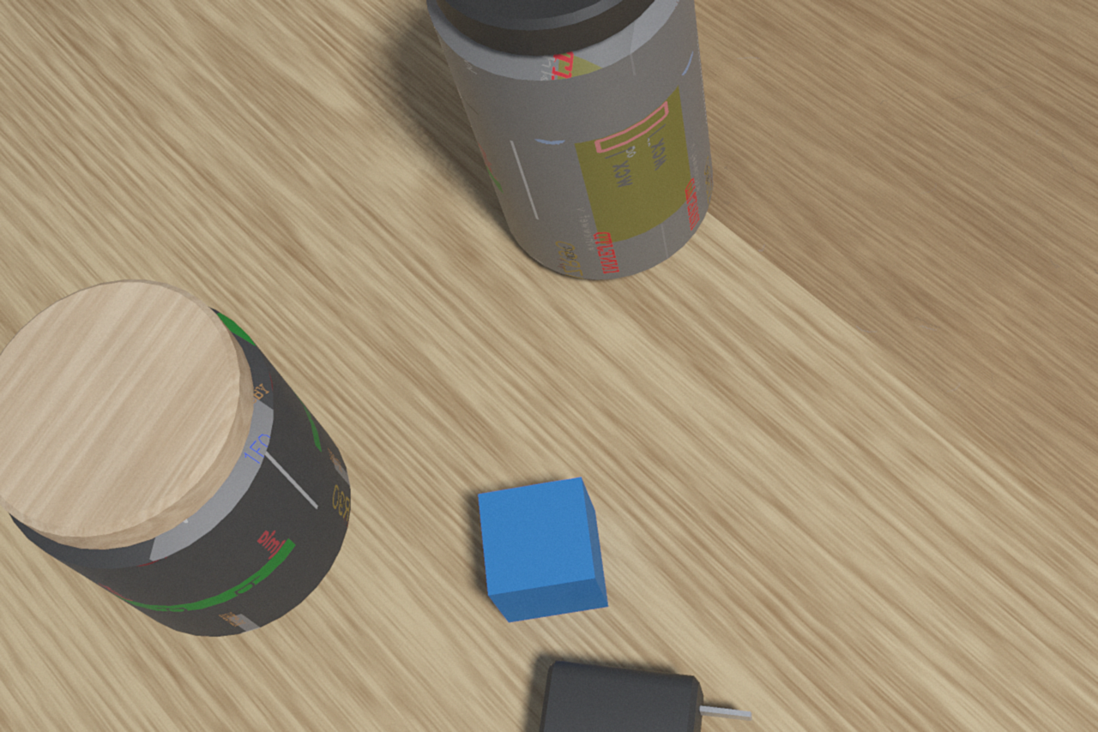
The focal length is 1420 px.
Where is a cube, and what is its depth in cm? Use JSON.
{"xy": [542, 550], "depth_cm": 42.7}
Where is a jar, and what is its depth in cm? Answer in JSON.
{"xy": [167, 459], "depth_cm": 38.0}
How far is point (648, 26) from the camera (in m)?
0.388
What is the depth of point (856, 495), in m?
0.452
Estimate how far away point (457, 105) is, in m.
0.540
